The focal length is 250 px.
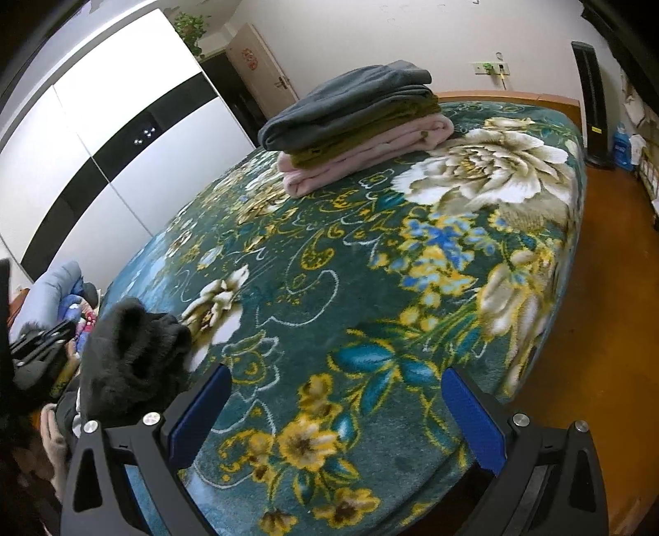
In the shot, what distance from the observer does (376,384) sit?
157mm

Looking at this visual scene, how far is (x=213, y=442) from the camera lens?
0.571 ft

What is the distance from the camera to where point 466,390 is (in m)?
0.083

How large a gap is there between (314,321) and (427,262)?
0.352 feet

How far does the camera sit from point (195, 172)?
5.052 feet

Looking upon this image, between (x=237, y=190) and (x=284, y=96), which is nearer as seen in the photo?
(x=237, y=190)

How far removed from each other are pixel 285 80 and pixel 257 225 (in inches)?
118.24

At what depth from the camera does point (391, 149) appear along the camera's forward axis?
33.9 cm

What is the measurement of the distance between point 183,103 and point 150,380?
80.22 inches

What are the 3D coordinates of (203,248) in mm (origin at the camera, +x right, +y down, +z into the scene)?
(-299, -98, 521)

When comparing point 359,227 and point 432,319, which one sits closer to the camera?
point 432,319

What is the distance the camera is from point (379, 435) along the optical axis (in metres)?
0.135

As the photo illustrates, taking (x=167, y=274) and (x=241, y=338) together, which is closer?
(x=241, y=338)

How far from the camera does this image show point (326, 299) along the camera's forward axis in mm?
223

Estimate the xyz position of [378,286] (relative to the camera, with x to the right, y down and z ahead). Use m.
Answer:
(0.036, -0.003, 0.206)

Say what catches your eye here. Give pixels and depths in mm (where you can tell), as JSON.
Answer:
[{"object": "black tower heater", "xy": [593, 103]}, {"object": "floral blanket", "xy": [371, 268], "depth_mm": 222}, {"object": "black fleecy garment", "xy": [132, 351]}]

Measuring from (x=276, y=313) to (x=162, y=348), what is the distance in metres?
0.137

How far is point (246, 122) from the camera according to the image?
294.7 cm
